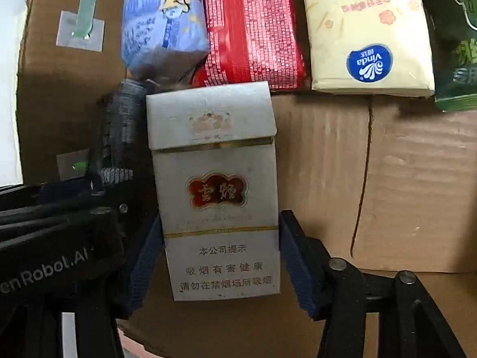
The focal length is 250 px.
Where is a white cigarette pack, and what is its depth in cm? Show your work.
Pixel: (217, 188)
Endpoints: (158, 199), (276, 186)
Size in pixels = √((276 − 158)² + (199 − 186)²) = 119 px
True size ≈ 5.6 cm
Distance = focal length × true size / size in pixels = 250 × 5.6 / 119 = 11.8 cm
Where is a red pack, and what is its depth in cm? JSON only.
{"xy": [250, 21], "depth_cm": 12.3}
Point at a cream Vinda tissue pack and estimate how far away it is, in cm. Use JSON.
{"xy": [363, 9], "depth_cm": 8.4}
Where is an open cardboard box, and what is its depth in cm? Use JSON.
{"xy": [424, 184], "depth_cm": 11.6}
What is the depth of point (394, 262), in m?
0.129
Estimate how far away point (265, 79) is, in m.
0.133
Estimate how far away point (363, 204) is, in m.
0.138
